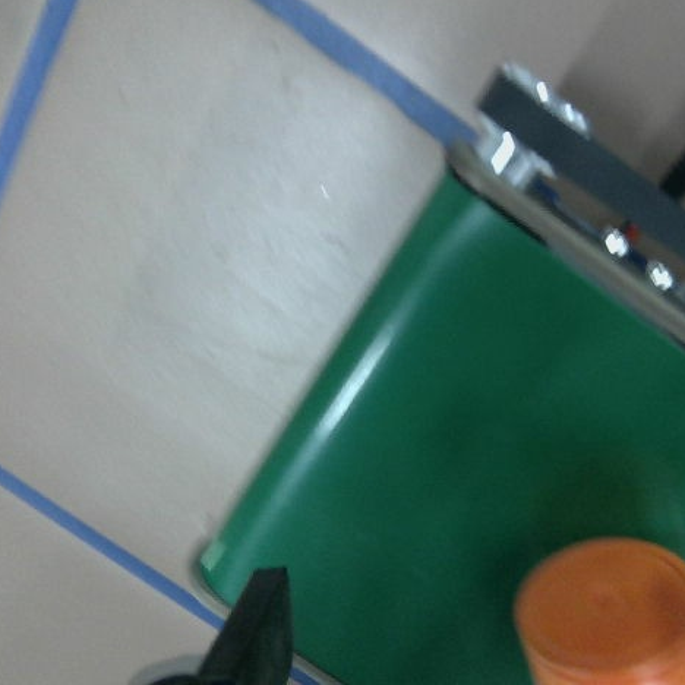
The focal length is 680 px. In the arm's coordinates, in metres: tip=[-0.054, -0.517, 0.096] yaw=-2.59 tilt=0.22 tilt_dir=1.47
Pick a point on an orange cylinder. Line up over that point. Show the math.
Orange cylinder: pixel (612, 608)
Where the gripper would land: (498, 511)
Gap right in the picture ≈ 0.031 m
Gap up in the picture ≈ -0.020 m
Picture right, in the arm's axes = (cos(yaw), sin(yaw)) = (cos(-2.59), sin(-2.59)) = (-0.852, -0.524)
Picture up, in the arm's axes = (-sin(yaw), cos(yaw)) = (0.524, -0.852)
Move = gap right * picture right + gap up * picture up = 0.031 * (-0.852, -0.524) + (-0.020) * (0.524, -0.852) = (-0.037, 0.001) m
Goal = tip + move = (-0.054, -0.517) + (-0.037, 0.001) = (-0.091, -0.516) m
Length of the move = sqrt((-0.037)^2 + 0.001^2) = 0.037 m
Already lined up (within 0.02 m)? 0.037 >= 0.02, so no
